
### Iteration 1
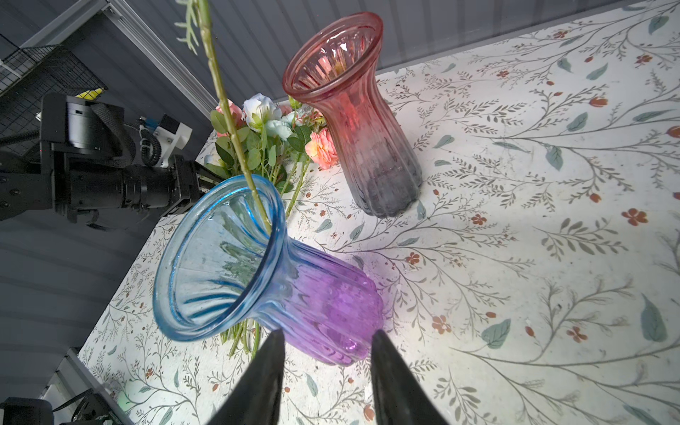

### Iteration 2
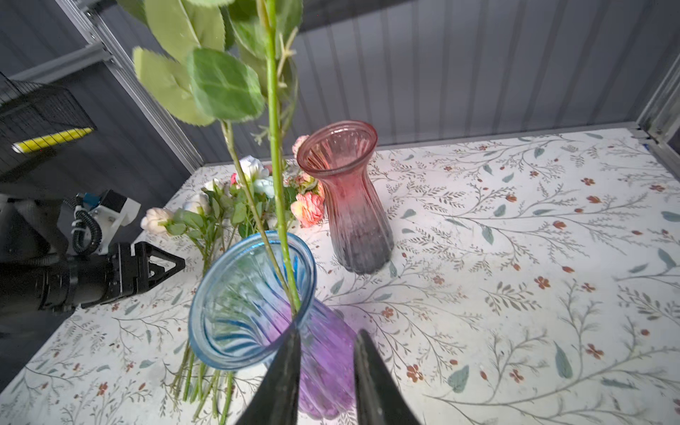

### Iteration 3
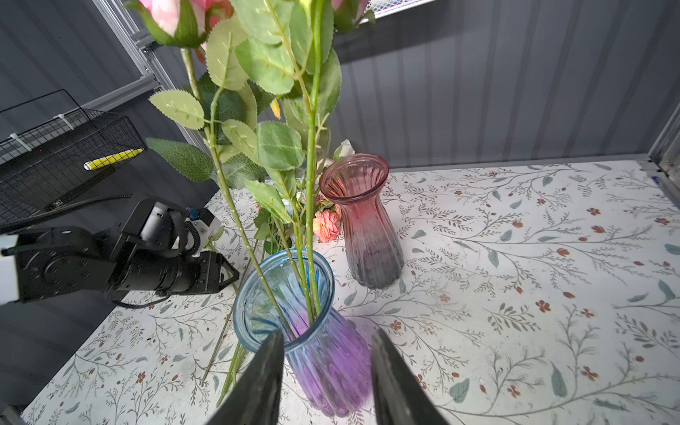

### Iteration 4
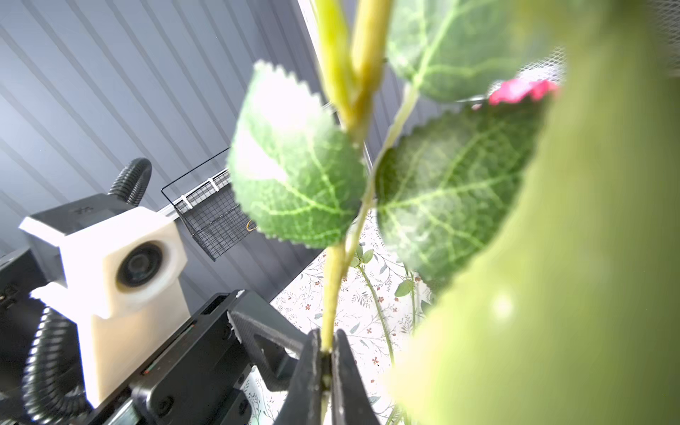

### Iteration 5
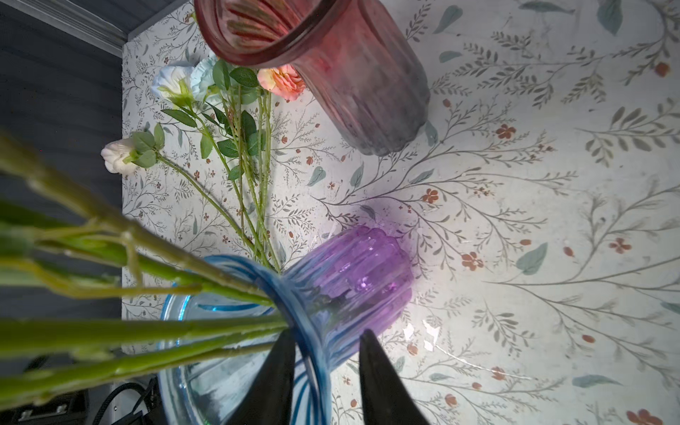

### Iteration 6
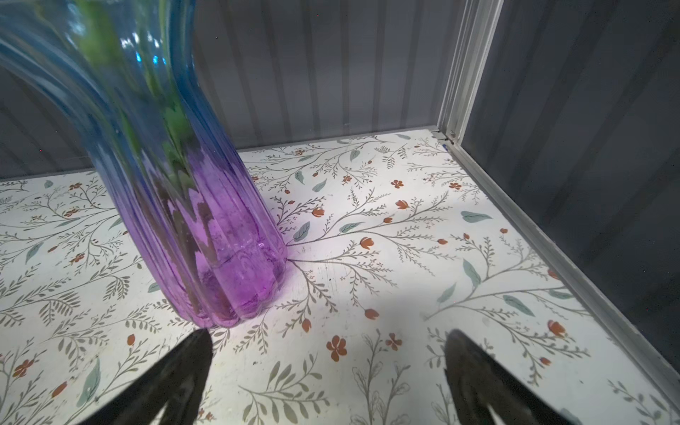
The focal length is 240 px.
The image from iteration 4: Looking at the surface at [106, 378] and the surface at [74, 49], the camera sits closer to the surface at [106, 378].
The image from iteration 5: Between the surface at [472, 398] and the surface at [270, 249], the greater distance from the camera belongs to the surface at [270, 249].
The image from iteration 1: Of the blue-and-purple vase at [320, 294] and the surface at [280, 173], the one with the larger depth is the surface at [280, 173].
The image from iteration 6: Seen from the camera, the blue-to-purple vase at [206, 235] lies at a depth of 0.15 metres.
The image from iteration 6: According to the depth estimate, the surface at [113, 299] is 0.24 metres from the camera.
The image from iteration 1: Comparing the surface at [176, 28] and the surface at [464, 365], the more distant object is the surface at [176, 28].
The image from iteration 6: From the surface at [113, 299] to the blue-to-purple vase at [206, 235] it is 0.18 metres.
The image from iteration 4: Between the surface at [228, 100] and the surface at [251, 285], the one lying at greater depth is the surface at [251, 285].
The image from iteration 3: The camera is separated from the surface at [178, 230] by 0.34 metres.
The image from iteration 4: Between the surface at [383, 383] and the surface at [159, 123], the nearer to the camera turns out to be the surface at [383, 383].
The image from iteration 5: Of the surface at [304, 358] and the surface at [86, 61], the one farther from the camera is the surface at [86, 61].
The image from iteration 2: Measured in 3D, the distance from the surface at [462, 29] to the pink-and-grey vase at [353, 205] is 0.40 metres.
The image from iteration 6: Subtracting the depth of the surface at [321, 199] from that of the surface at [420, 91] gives 0.11 metres.
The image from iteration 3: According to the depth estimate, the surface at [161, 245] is 0.33 metres from the camera.
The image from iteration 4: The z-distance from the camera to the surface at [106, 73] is 0.48 metres.
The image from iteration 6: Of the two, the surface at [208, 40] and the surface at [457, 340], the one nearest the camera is the surface at [457, 340].
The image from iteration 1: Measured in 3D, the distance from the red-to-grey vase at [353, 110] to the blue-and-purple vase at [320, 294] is 0.16 metres.
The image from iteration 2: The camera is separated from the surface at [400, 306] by 0.35 metres.
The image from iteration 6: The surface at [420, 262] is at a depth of 0.24 metres.
